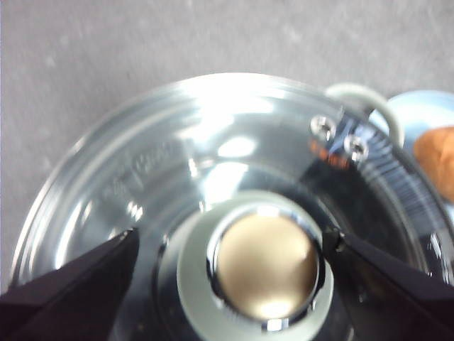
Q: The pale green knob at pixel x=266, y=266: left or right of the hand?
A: Right
